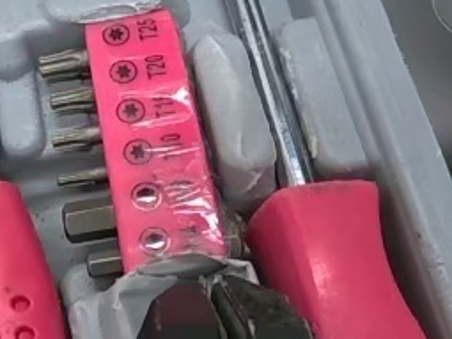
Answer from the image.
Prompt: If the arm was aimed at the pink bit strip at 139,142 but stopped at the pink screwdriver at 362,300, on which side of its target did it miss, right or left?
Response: right

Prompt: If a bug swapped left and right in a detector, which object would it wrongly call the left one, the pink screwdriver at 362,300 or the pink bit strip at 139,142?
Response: the pink screwdriver

